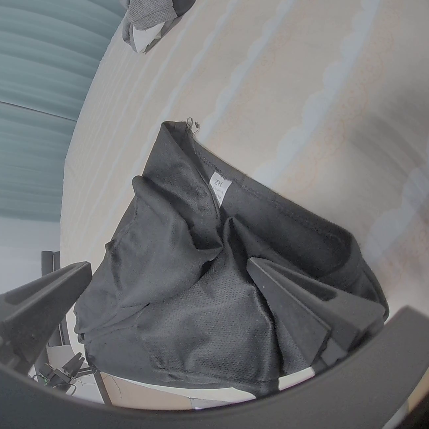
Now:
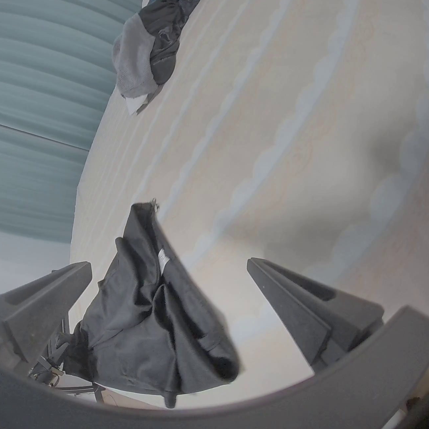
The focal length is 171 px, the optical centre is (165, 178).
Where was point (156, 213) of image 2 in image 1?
[195, 133]
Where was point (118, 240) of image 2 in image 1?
[136, 179]
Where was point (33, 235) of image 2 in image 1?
[20, 215]
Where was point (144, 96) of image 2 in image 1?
[159, 26]
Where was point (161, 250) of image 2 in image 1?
[215, 174]
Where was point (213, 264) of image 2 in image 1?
[316, 163]
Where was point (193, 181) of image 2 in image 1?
[257, 78]
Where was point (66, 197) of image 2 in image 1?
[53, 173]
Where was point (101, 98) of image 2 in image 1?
[92, 64]
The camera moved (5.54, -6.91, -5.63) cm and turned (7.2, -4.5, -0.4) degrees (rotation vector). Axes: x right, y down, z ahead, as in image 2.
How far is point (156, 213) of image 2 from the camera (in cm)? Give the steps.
In image 1: (195, 133)
Lens distortion: small
Without the rotation = (195, 133) rotated by (-7.2, 4.5, 0.4) degrees = (208, 155)
Disparity in y = 155 - 213 = -58 px
Pixels from centre = 155 - 178 = -23 px
Depth = (focal length × move down - pixels from centre × move ahead) / disparity = (171 × (-6.91) - (-23) × (-5.63)) / (-58) = (-1181.61 - 129.49) / (-58) = -1311.1 / (-58) = 22.6 cm
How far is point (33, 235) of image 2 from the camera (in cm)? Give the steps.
In image 1: (20, 215)
Lens distortion: too large to triangulate
Depth by eye ≈ 199.3 cm
